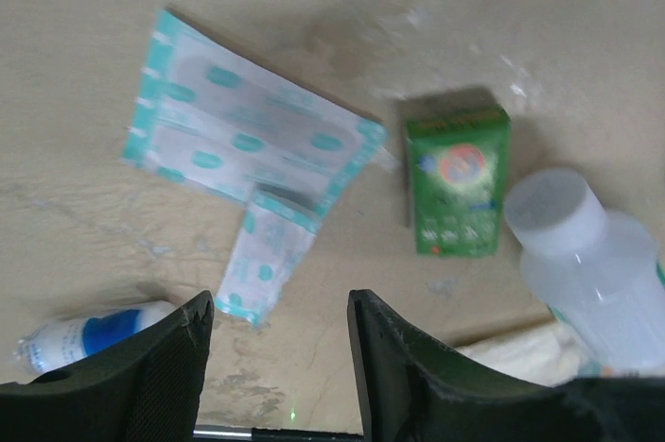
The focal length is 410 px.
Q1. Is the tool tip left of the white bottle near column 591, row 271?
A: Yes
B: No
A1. A

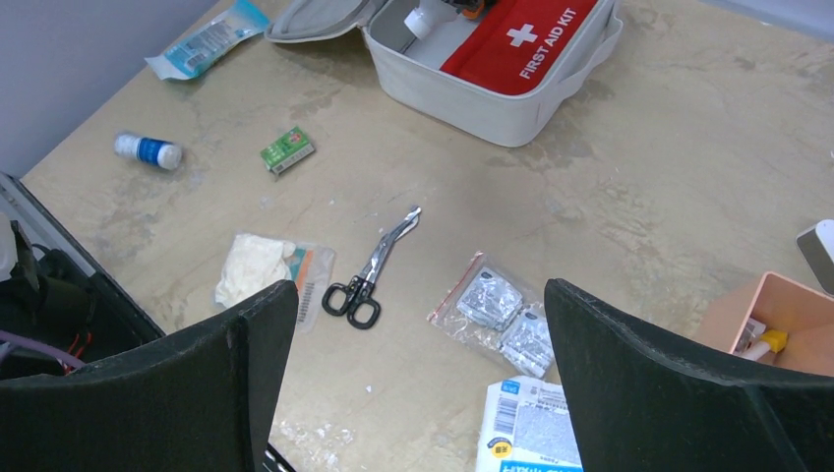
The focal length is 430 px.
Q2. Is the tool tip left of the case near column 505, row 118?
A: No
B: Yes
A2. B

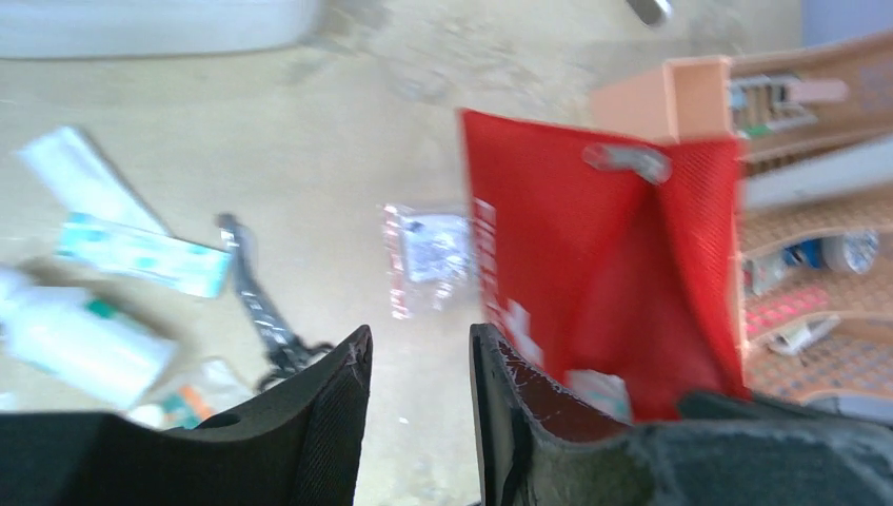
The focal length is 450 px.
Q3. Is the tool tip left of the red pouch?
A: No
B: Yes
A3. B

